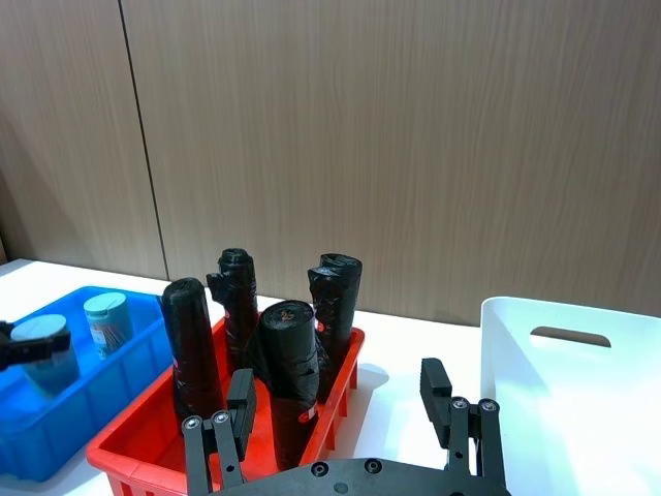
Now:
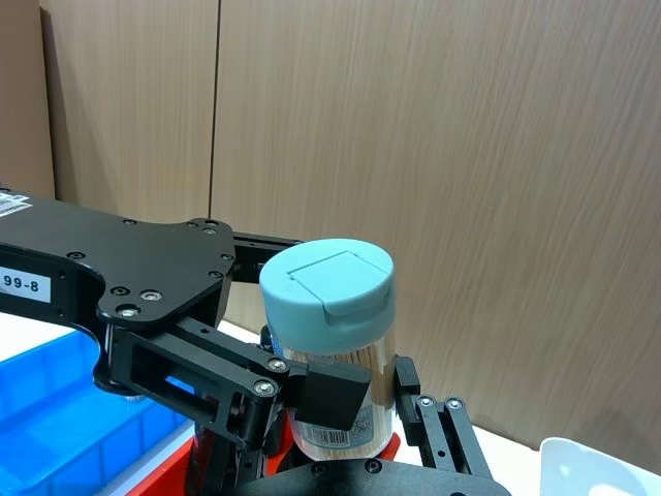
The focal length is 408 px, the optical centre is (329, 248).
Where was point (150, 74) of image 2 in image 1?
[59, 53]
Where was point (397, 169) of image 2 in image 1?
[318, 99]
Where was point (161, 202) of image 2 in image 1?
[101, 182]
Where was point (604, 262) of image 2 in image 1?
[513, 144]
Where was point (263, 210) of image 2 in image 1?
[203, 166]
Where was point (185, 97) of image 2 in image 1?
[101, 70]
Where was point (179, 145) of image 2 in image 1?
[106, 120]
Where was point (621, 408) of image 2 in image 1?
[549, 271]
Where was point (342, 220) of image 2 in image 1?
[279, 159]
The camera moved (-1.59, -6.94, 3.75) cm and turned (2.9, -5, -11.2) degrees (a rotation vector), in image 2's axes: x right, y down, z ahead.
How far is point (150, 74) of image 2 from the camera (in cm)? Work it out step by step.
In image 1: (59, 53)
Lens distortion: small
Corrected for the turn = (59, 53) rotated by (-2.9, 5, 11.2) degrees = (150, 44)
Disparity in y = 44 - 74 = -30 px
Pixels from centre = 44 - 248 = -204 px
Depth = (focal length * move down - pixels from centre * move ahead) / disparity = (408 * (-6.94) - (-204) * 3.75) / (-30) = (-2831.52 - (-765)) / (-30) = -2066.52 / (-30) = 68.9 cm
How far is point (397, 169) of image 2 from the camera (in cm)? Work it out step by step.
In image 1: (318, 99)
Lens distortion: small
Corrected for the turn = (318, 99) rotated by (-2.9, 5, 11.2) degrees = (380, 125)
Disparity in y = 125 - 169 = -44 px
Pixels from centre = 125 - 248 = -123 px
Depth = (focal length * move down - pixels from centre * move ahead) / disparity = (408 * (-6.94) - (-123) * 3.75) / (-44) = (-2831.52 - (-461.25)) / (-44) = -2370.27 / (-44) = 53.9 cm
